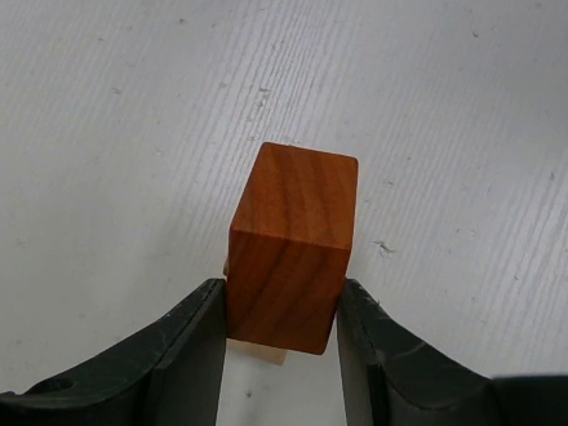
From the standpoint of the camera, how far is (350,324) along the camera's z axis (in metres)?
0.11

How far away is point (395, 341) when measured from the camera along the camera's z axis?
0.306 ft

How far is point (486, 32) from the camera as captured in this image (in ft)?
0.77

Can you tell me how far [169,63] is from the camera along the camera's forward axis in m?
0.24

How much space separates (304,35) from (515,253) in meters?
0.14

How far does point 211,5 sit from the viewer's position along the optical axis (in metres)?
0.24

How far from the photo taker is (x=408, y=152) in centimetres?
22.9

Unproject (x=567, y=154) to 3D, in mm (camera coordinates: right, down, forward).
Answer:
(129, -27, 226)

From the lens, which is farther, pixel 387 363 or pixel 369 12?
pixel 369 12

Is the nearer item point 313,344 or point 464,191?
point 313,344

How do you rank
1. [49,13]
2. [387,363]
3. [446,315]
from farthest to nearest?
[49,13]
[446,315]
[387,363]

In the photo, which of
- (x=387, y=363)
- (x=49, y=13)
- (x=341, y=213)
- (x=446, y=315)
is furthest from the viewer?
(x=49, y=13)

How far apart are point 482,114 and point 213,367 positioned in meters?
0.17

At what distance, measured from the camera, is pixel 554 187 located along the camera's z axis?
0.23 metres

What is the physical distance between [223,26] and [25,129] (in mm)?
103

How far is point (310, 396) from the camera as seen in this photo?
21.6cm

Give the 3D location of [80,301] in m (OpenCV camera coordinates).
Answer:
(-0.090, 0.039, 0.225)

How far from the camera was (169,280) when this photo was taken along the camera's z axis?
0.739 feet

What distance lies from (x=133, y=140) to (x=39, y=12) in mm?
77

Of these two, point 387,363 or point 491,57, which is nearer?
point 387,363

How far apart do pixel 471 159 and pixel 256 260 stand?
0.464 ft

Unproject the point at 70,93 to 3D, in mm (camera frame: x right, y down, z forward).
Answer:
(-98, -55, 238)

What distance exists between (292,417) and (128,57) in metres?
0.18
